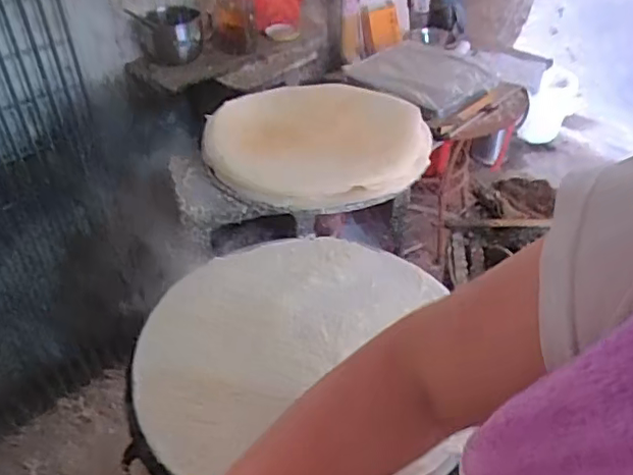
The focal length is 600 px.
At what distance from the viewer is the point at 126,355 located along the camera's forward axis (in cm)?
189.9

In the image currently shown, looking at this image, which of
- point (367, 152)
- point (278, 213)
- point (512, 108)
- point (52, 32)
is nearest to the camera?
point (278, 213)

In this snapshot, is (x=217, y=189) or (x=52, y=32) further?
(x=52, y=32)

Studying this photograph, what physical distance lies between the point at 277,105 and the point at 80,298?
3.204ft

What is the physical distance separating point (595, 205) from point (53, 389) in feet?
5.949

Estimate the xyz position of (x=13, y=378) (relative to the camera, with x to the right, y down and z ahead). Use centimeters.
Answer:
(-85.2, 39.7, 169.6)

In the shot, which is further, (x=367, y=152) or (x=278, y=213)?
(x=367, y=152)

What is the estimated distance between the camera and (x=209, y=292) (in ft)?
2.303

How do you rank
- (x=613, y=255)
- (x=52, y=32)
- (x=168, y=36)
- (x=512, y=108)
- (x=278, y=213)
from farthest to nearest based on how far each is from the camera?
(x=512, y=108) → (x=168, y=36) → (x=52, y=32) → (x=278, y=213) → (x=613, y=255)

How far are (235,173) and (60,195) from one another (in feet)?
2.674

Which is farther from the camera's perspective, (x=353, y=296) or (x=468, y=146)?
(x=468, y=146)

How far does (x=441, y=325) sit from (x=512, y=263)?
0.194ft

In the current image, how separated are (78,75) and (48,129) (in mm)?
177

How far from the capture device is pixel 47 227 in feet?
5.318

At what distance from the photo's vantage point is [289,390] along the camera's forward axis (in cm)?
63.4

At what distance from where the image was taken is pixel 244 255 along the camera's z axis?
782 mm

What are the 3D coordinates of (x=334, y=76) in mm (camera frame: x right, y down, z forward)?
(66, -575, 2161)

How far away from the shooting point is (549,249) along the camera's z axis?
0.883ft

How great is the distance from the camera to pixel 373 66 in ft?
6.102

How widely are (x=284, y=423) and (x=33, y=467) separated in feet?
4.842

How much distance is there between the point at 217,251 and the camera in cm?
106.9

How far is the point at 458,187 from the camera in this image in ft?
7.533

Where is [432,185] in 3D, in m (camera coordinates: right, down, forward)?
(0.408, -0.184, 2.118)
